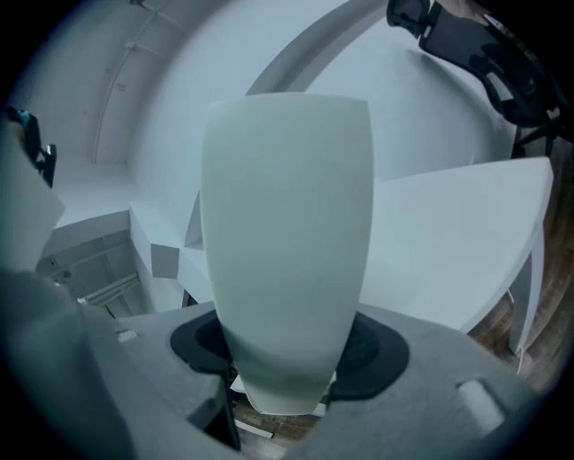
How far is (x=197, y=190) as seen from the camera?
664 mm

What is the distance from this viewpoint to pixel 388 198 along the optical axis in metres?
0.49

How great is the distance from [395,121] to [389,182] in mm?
316

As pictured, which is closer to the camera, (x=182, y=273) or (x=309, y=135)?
(x=309, y=135)

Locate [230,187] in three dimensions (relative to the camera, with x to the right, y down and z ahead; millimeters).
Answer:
(-23, -17, 52)

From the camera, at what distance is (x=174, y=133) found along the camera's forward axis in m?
0.64

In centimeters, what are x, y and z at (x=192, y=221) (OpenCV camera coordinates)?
(-60.9, -5.2, 77.0)

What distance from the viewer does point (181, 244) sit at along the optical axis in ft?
2.73

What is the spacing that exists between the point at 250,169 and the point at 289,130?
0.073ft

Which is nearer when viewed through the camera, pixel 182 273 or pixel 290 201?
pixel 290 201

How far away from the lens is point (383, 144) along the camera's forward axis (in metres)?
0.48

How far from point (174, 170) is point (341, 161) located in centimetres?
106.2

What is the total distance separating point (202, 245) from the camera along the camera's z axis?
944 millimetres

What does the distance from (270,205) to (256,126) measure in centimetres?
3.4

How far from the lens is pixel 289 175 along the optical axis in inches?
2.02

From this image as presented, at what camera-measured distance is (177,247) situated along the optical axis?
2.614ft

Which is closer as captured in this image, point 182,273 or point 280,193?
point 280,193

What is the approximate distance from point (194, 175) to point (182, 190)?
5.94 inches

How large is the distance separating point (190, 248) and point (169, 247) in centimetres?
15.3

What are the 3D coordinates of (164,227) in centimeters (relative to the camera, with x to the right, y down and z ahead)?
(-93.5, -1.4, 82.9)

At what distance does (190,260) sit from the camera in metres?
0.80
